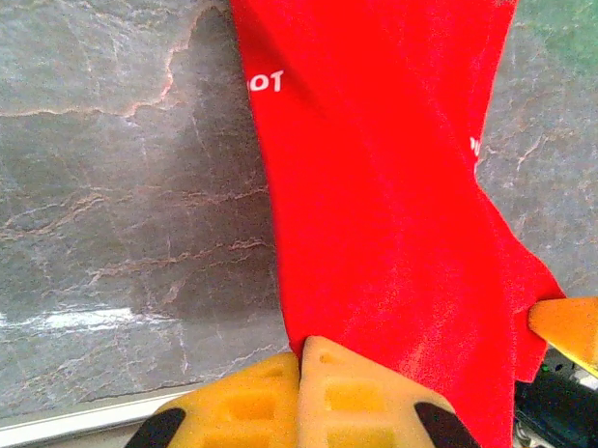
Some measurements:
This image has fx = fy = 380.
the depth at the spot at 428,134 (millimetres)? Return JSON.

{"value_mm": 205}

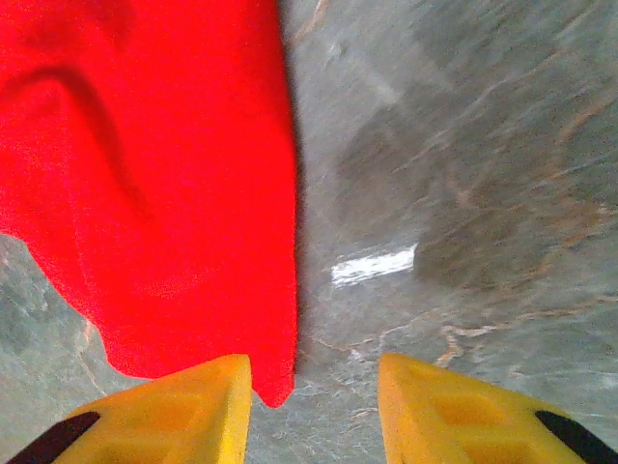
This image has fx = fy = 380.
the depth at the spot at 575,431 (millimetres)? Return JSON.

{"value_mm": 58}

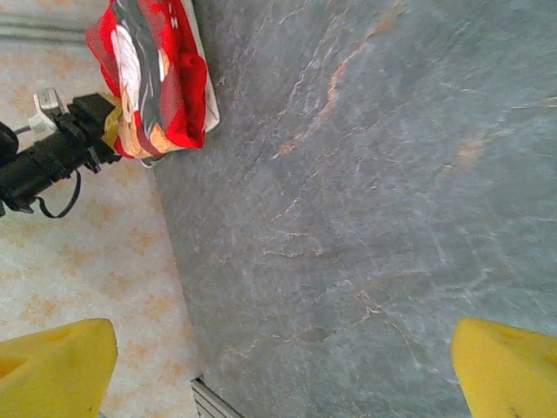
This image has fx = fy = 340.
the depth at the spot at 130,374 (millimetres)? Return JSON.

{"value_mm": 658}

